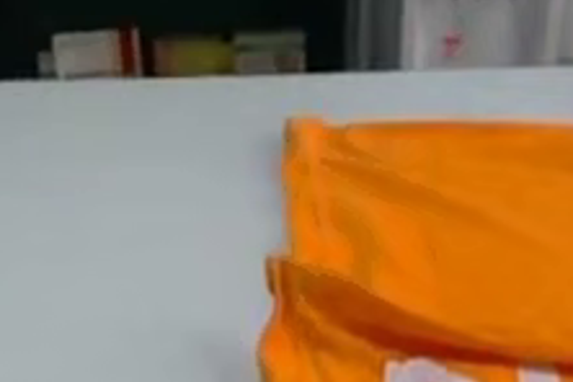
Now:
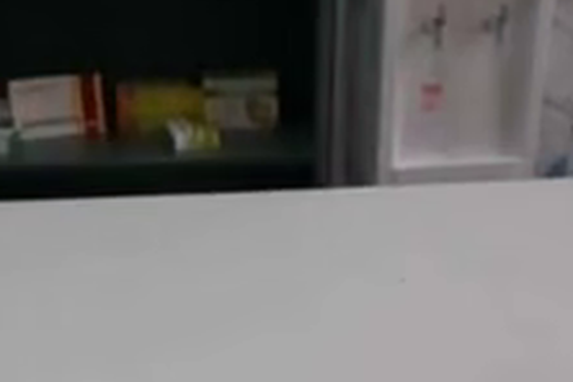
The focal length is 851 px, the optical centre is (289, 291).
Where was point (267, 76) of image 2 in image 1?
[295, 32]
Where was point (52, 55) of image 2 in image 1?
[94, 11]
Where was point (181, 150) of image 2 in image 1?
hidden
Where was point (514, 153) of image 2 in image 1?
hidden
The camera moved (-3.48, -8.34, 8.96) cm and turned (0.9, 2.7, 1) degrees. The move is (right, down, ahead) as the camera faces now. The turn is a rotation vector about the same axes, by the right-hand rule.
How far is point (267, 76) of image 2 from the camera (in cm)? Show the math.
Match in image 1: (295, 32)
Lens distortion: small
Without the rotation = (295, 32) rotated by (-0.9, -2.7, -1) degrees = (251, 47)
Shift in y = 47 - 76 = -29 px
Pixels from centre = 47 - 291 = -244 px
Depth = (focal length * move down - pixels from centre * move ahead) / shift = (851 * (-8.34) - (-244) * 8.96) / (-29) = (-7097.34 - (-2186.24)) / (-29) = -4911.1 / (-29) = 169.3 cm
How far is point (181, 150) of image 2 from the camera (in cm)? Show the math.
Match in image 1: hidden, so can't triangulate
Depth by eye ≈ 155.0 cm
